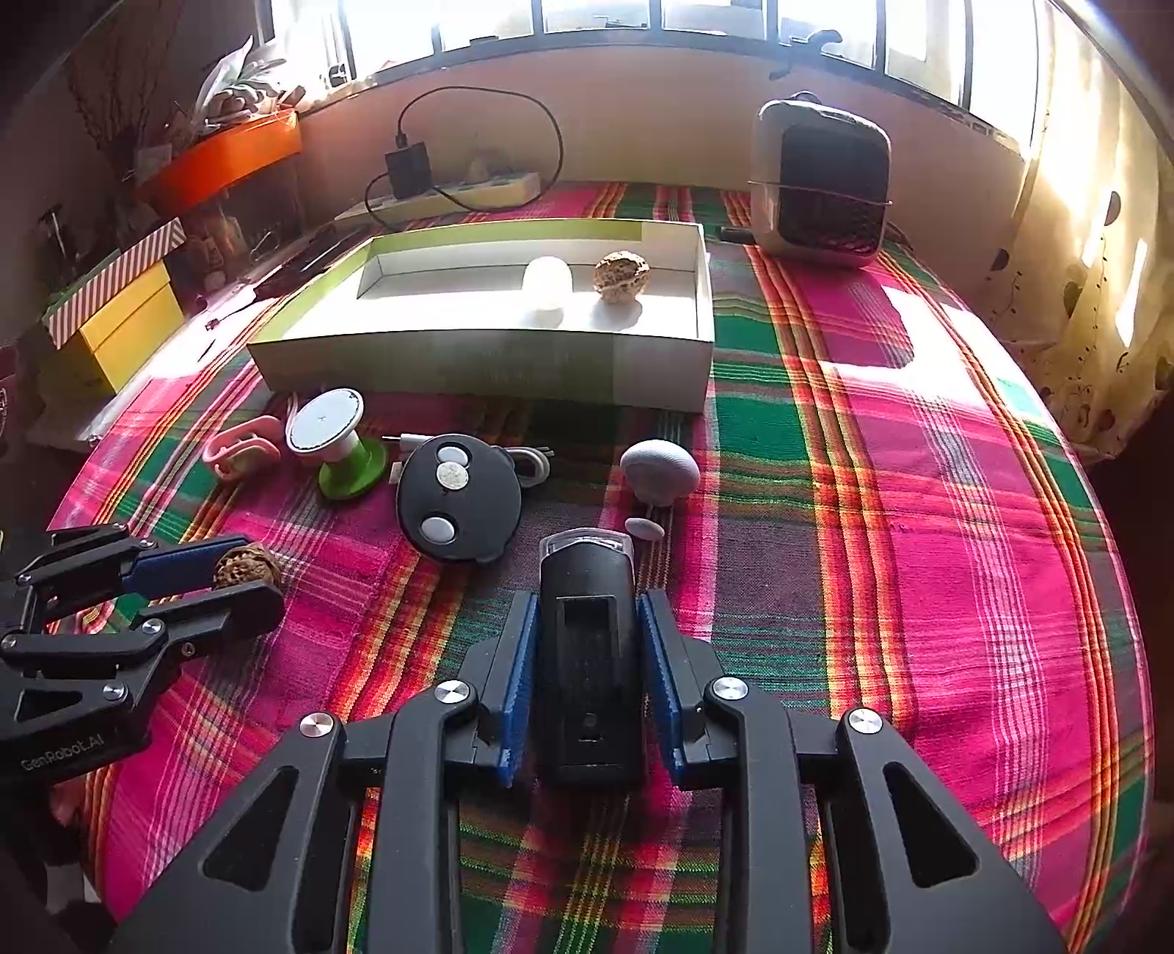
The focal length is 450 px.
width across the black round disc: 0.04 m
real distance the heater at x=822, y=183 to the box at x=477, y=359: 0.28 m
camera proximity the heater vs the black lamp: the black lamp
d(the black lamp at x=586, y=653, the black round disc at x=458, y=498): 0.06 m
